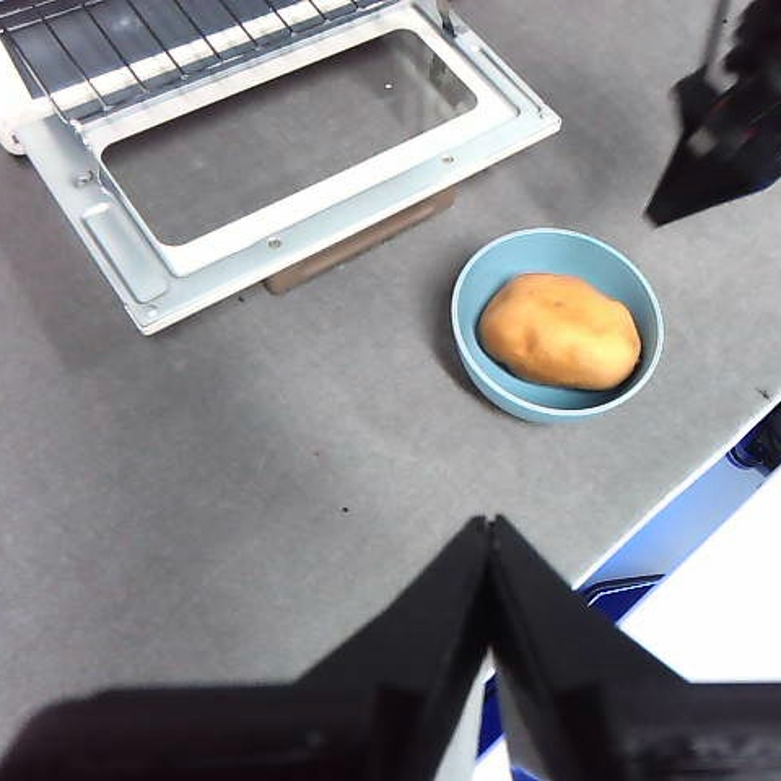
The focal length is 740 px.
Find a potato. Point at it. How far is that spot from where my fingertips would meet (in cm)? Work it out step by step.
Where the fingertips would meet: pixel (493, 569), depth ≈ 12.3 cm
Potato: pixel (549, 326), depth ≈ 40.8 cm
Ahead = object depth - fingertip depth = 40.8 - 12.3 = 28.5 cm
Right of the fingertips ≈ 3.3 cm
Down from the fingertips ≈ -6.6 cm
Distance = sqrt(ahead^2 + right^2 + down^2) = sqrt(28.5^2 + 3.3^2 + (-6.6)^2) = 29.4 cm
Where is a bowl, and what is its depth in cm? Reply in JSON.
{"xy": [542, 251], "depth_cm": 44.6}
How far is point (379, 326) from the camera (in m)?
0.457
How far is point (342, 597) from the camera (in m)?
0.387
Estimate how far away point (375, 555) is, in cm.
39.8
